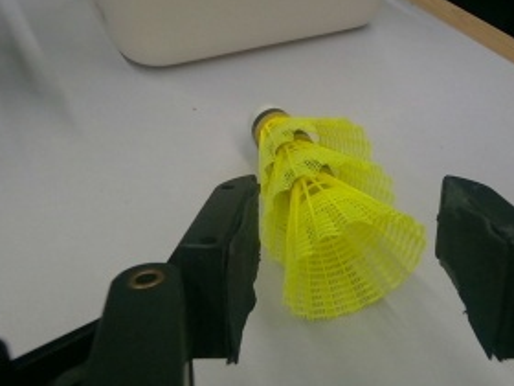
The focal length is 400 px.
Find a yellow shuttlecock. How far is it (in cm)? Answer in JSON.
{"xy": [309, 221], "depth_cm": 15.7}
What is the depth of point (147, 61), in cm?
28.9
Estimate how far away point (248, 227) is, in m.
0.09
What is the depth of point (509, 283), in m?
0.07
